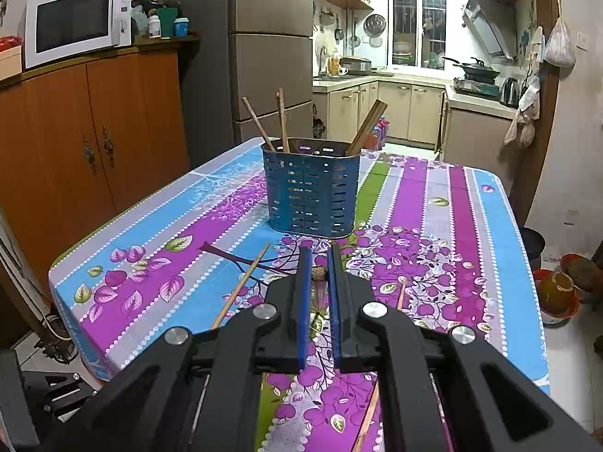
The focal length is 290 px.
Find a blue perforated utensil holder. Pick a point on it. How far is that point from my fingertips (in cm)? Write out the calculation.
Where the fingertips would meet: pixel (322, 265), depth ≈ 12.9 cm
Blue perforated utensil holder: pixel (311, 183), depth ≈ 41.8 cm
Forward = object depth − fingertip depth = 41.8 − 12.9 = 28.9 cm
Right of the fingertips ≈ -1.3 cm
Down from the fingertips ≈ -4.2 cm
Straight-line distance = √(forward² + right² + down²) = √(28.9² + (-1.3)² + (-4.2)²) = 29.2 cm
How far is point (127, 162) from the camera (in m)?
0.87
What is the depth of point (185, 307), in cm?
31.7
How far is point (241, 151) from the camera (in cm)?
82.8
